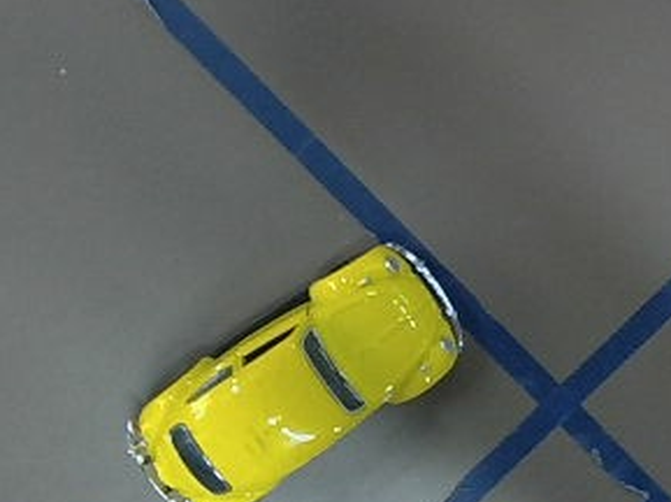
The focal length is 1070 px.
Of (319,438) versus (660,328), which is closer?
(319,438)

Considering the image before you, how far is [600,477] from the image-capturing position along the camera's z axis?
0.365 metres

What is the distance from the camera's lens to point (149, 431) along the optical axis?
13.77 inches

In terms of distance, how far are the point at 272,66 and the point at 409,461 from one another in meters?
0.140

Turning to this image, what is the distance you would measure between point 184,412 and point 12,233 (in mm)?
84

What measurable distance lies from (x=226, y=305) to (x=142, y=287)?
1.09 inches

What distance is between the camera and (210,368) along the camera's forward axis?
13.74 inches

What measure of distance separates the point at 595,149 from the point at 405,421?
11.2 centimetres

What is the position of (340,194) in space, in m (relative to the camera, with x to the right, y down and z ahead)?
(0.002, -0.019, 0.357)

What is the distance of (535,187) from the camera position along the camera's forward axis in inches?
13.95

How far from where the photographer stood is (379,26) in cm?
35.0

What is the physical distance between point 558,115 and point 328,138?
0.249ft

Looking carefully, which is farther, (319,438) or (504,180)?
(504,180)

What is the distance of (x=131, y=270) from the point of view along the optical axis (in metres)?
0.362

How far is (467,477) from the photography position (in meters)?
0.367

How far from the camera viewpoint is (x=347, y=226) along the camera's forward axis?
1.177 feet

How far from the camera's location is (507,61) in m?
0.350

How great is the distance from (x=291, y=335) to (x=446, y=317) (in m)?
0.052

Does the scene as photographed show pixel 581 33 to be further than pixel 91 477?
No

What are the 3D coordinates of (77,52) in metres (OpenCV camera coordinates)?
(-0.081, -0.062, 0.354)

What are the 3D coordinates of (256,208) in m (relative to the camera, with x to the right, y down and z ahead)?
(-0.026, -0.014, 0.359)
